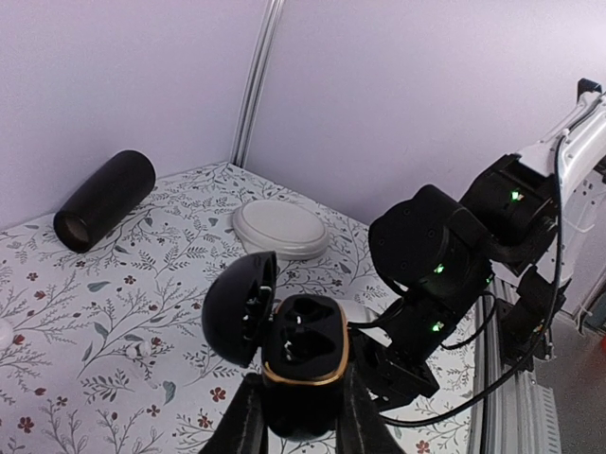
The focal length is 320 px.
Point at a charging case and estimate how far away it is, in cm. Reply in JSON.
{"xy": [282, 227], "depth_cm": 57.1}
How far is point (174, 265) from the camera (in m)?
0.442
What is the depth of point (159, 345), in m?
0.315
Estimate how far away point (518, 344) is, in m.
0.458
